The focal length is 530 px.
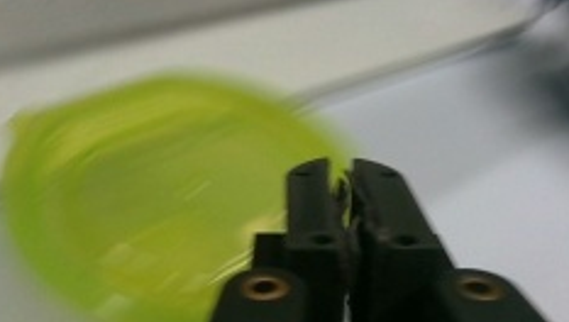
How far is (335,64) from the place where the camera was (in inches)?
12.29

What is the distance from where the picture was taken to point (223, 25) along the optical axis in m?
0.33

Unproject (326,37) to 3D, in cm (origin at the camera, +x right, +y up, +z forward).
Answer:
(2.6, 7.6, 33.4)

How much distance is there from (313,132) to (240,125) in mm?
26

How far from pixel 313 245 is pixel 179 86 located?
0.12 metres

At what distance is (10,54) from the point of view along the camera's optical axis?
27.1 centimetres

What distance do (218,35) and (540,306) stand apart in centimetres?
22.2

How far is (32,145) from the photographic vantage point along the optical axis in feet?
0.56

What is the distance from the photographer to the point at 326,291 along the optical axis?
7.9cm

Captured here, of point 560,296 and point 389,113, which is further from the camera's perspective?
point 389,113

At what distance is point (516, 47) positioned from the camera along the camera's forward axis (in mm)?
393

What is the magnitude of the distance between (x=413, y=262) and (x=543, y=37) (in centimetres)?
39.7

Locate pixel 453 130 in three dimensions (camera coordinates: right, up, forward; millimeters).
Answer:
(97, 17, 304)

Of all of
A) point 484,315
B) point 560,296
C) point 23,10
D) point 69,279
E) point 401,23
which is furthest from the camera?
point 401,23

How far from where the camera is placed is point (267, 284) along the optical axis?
2.92 inches

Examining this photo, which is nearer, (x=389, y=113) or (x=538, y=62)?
(x=389, y=113)

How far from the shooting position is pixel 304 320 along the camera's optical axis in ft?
0.22
